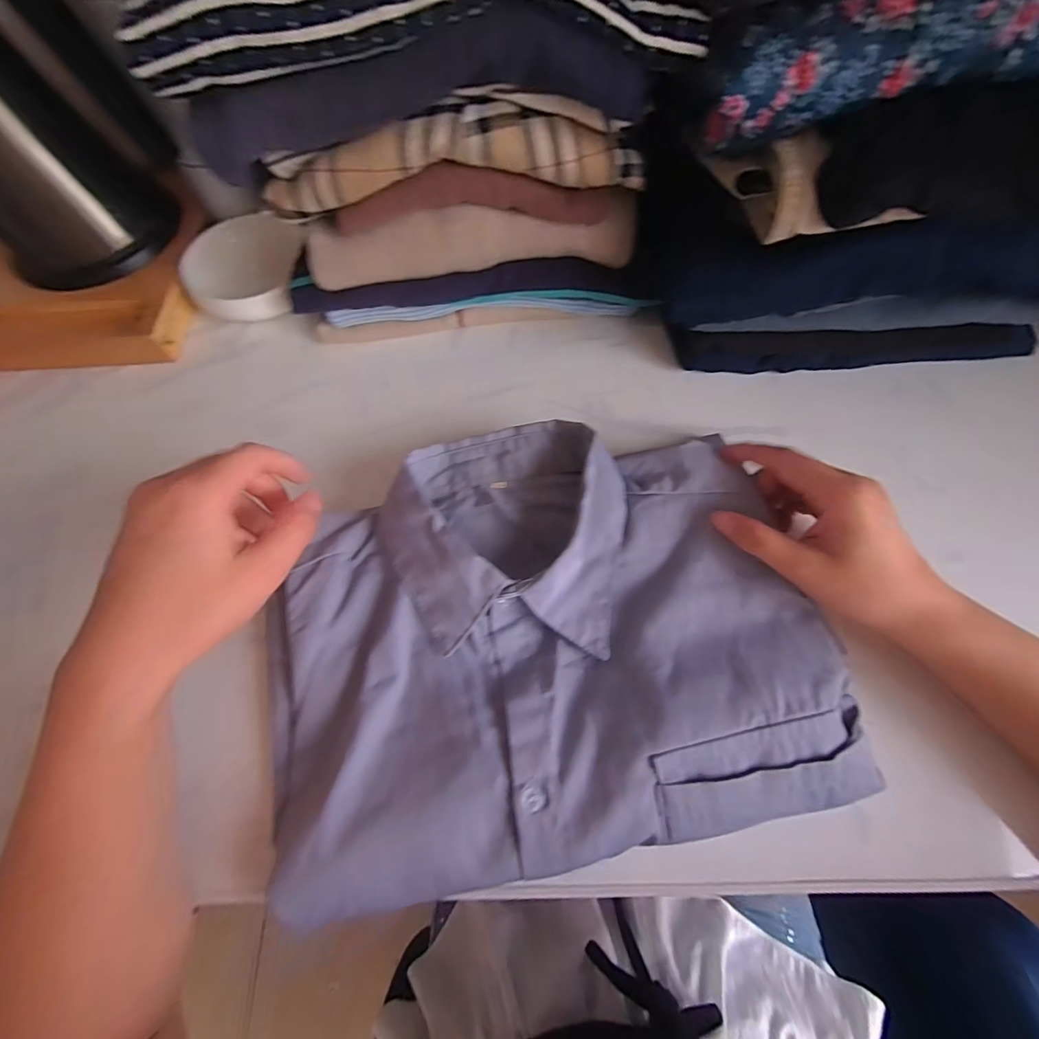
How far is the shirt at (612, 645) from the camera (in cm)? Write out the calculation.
Endpoints: (274, 773), (839, 640)
Actual size ≈ 34.8 cm
Apparent size = √((839 - 274)² + (773 - 640)²) = 580 px
Focal length ≈ 450 px
Distance = focal length × actual size / apparent size = 450 × 34.8 / 580 = 27.0 cm
